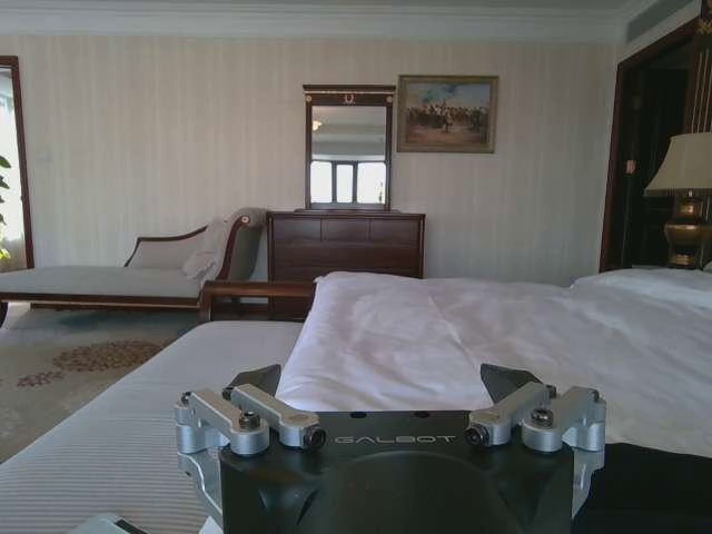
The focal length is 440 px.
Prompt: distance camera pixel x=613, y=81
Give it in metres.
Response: 3.52m

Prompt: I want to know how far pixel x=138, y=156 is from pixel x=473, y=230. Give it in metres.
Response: 2.87m

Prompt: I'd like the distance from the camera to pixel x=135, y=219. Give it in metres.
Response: 3.70m

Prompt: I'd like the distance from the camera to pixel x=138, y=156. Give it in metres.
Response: 3.64m

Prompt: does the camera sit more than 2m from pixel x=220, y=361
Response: no

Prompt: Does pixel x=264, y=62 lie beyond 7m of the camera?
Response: no

